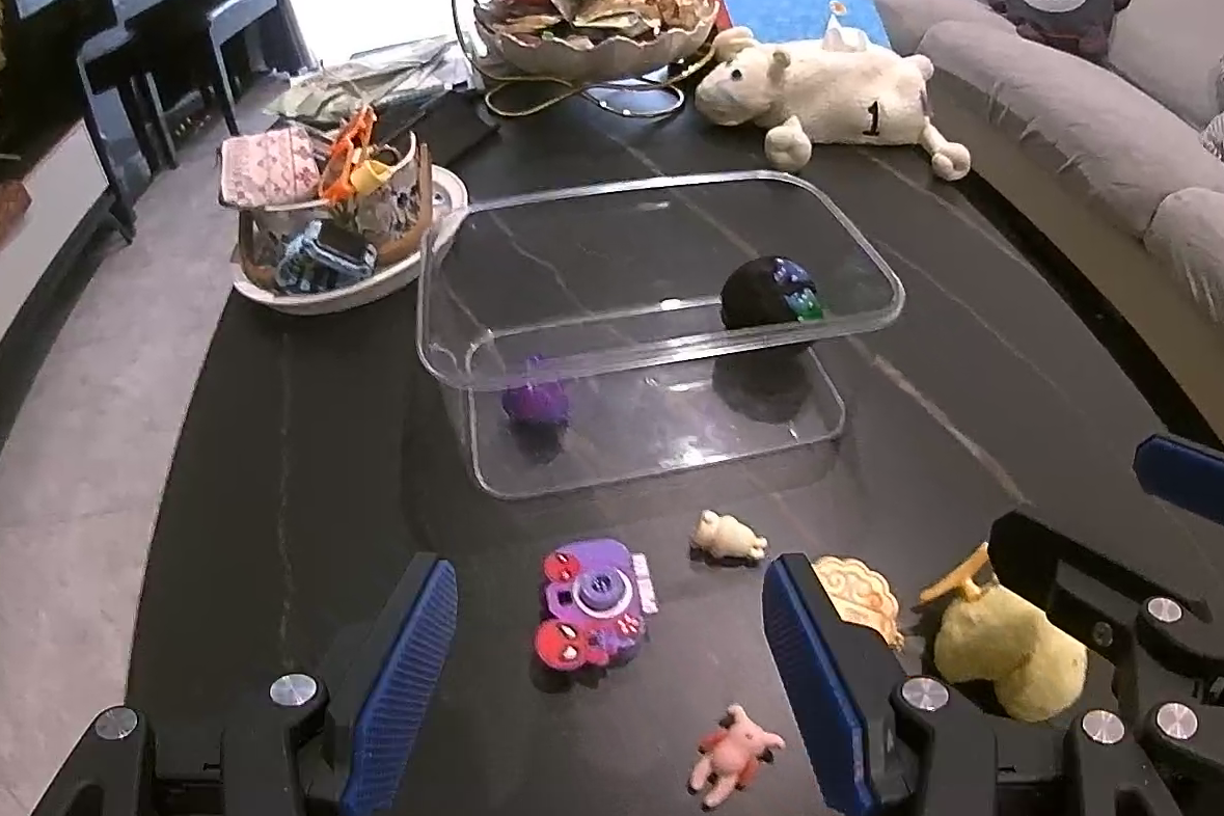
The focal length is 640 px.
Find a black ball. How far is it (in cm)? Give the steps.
Location: (767, 293)
Endpoints: (720, 296), (815, 285)
Span in pixels = sqrt((815 - 720)^2 + (296 - 285)^2) = 96 px
True span ≈ 5.7 cm
Distance = focal length * true span / span in pixels = 640 * 5.7 / 96 = 38.0 cm
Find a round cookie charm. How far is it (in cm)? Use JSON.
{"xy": [861, 594], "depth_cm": 26.7}
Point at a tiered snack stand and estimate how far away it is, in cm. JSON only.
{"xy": [586, 23], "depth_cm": 57.3}
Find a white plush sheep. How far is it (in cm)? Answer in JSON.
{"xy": [835, 101], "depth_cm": 57.6}
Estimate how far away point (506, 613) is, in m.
0.288
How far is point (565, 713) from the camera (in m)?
0.254
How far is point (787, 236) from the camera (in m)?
0.392
